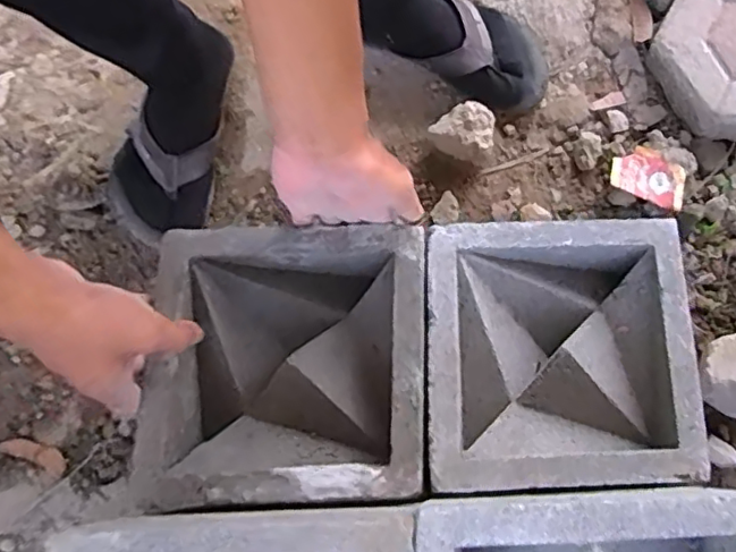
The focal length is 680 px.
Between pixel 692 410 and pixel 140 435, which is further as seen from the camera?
pixel 140 435

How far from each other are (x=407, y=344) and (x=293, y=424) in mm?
111

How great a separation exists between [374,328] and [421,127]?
329 millimetres

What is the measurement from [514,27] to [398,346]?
0.439m

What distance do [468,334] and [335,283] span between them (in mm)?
117

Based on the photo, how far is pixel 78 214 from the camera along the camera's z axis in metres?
0.822

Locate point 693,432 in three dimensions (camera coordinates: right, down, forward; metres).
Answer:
(0.234, 0.114, 0.460)

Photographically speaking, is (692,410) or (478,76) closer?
(692,410)

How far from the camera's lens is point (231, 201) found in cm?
80.5

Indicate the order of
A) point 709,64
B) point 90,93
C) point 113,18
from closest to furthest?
point 113,18, point 709,64, point 90,93

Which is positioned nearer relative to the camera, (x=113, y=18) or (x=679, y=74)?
(x=113, y=18)

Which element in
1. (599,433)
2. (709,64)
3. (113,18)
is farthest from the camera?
(709,64)

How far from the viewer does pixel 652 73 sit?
0.733 m

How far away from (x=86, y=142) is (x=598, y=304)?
62.8 centimetres

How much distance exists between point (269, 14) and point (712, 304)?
0.543 m

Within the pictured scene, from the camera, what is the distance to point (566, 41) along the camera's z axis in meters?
0.754

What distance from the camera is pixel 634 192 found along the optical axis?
69.7 cm

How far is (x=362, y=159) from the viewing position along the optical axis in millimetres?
443

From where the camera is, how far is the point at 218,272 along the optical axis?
0.555m

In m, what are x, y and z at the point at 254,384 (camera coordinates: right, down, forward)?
(-0.082, 0.082, 0.553)

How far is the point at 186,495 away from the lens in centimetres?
49.9

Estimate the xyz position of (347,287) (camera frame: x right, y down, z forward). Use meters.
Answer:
(-0.013, 0.008, 0.564)

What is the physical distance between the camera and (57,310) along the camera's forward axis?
1.393ft
